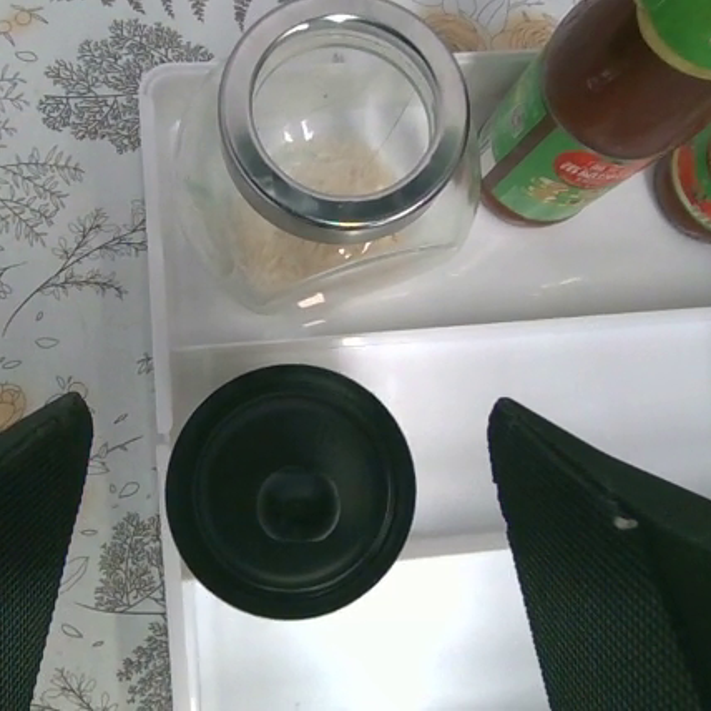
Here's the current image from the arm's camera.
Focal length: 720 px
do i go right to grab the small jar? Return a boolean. true
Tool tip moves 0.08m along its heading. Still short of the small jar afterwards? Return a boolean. true
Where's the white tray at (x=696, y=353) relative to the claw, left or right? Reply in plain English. I'd say right.
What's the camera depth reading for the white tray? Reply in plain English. I'd say 0.298m.
